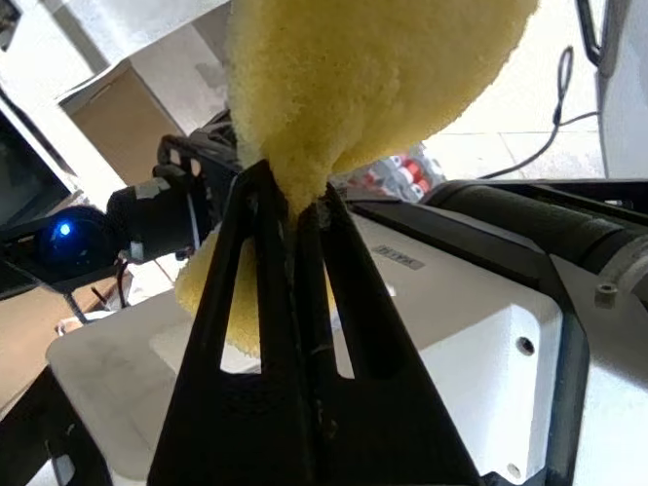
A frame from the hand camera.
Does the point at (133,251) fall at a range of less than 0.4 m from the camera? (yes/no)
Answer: no
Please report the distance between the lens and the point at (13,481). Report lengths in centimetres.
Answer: 33.3 cm
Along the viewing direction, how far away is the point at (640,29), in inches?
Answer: 36.8 in
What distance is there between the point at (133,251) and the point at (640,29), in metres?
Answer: 0.769 m
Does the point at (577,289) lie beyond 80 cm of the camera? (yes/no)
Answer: no
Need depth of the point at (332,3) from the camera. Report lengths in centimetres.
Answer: 11.6 cm
